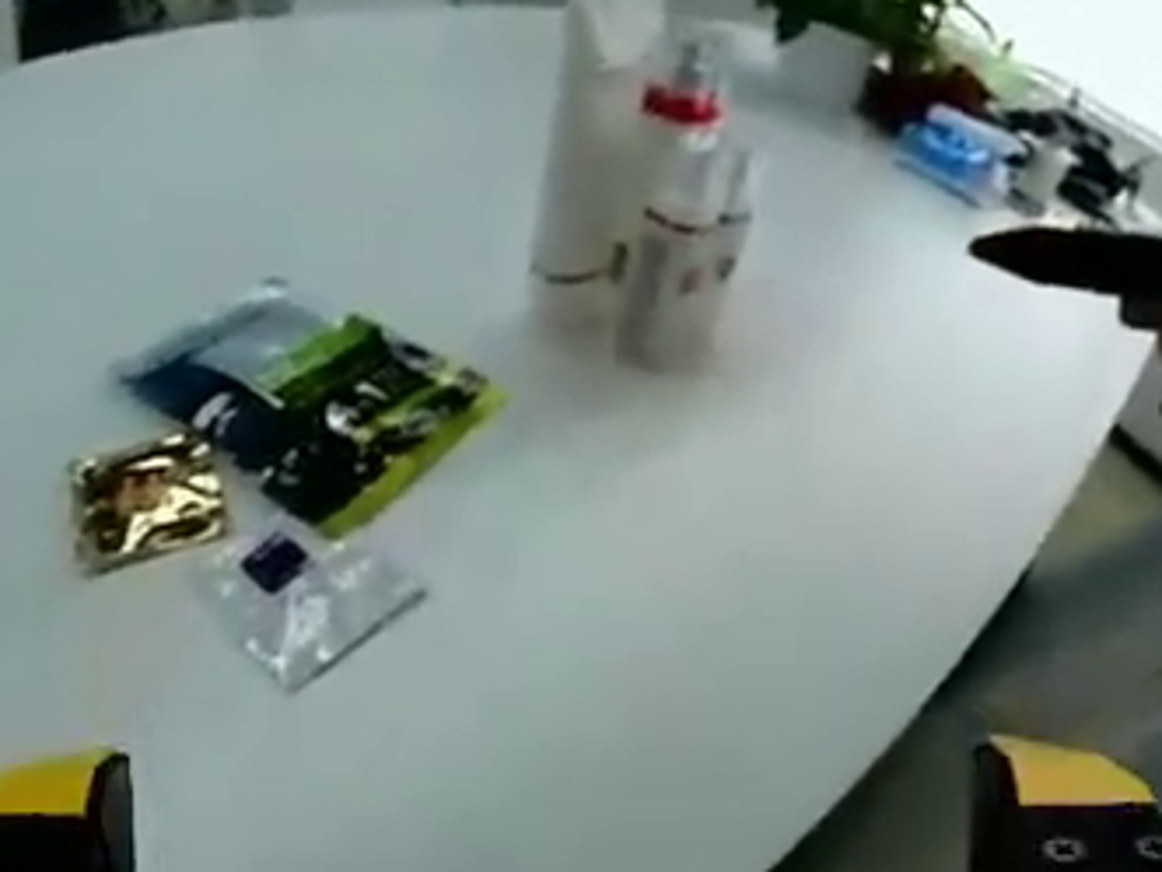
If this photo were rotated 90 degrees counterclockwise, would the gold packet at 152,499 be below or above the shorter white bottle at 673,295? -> below
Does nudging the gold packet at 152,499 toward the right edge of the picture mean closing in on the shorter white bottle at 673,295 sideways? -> yes
